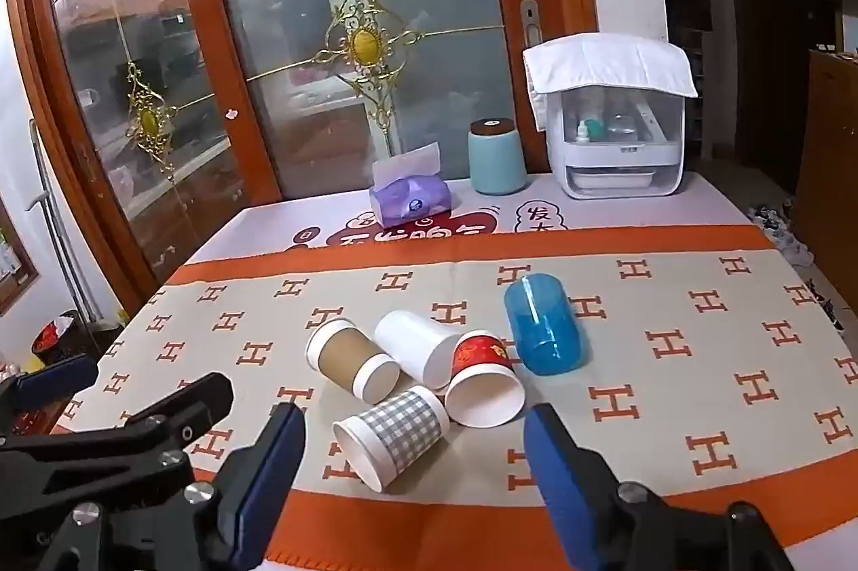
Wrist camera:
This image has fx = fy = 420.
In terms of actual size, which is smaller: the teal canister at (497, 165) or the blue plastic cup at (539, 306)?
The blue plastic cup.

If someone slid the white cup at (421, 346) over to the teal canister at (497, 165), would it travel up or down in the frame?
Up.

Is a gripper opening of 0.33 m wide enough to fit around the purple tissue pack at (411, 190)? Answer yes or no.
Yes.

